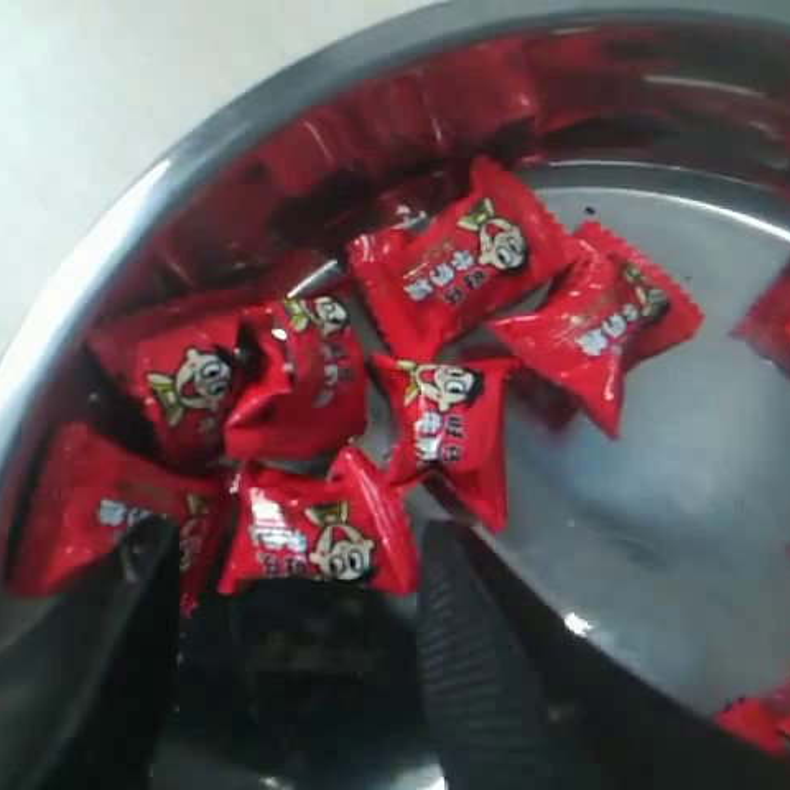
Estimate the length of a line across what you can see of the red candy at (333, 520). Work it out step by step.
Physical span ≈ 3.1 cm
Edge pixels: (239, 520), (407, 520)
Span in the image = 407 - 239 = 168 px
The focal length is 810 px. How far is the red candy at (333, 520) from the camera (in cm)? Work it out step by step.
Distance = focal length * physical span / span in the image = 810 * 3.1 / 168 = 14.9 cm
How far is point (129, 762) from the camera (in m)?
0.092
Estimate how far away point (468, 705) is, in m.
0.095
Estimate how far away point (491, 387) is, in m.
0.150
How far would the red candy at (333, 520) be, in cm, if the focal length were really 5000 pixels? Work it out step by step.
Distance = focal length * physical span / span in the image = 5000 * 3.1 / 168 = 92.3 cm
